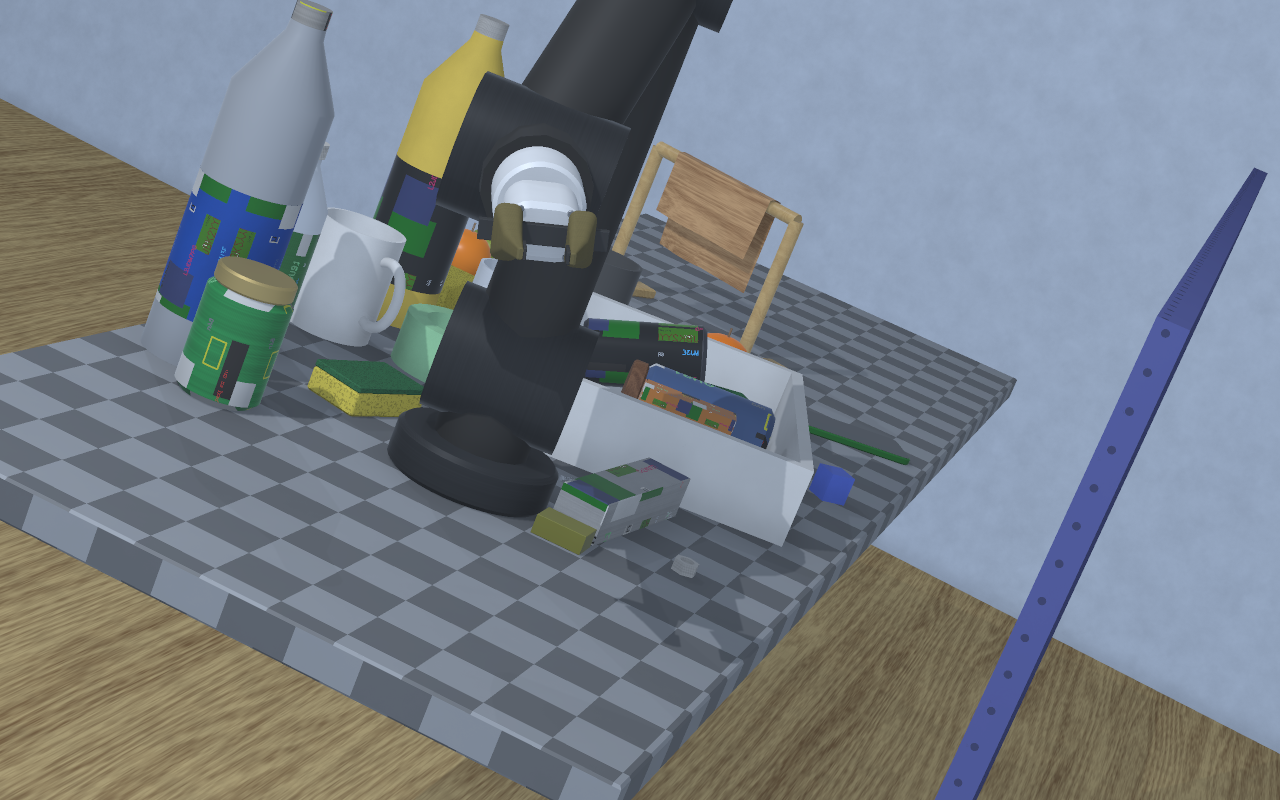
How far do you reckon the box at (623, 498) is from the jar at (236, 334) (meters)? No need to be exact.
0.3 meters.
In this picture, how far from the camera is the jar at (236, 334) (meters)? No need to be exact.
1.8 meters.
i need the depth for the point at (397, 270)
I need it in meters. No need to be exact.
2.1 meters.
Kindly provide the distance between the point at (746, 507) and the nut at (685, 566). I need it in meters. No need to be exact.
0.2 meters.
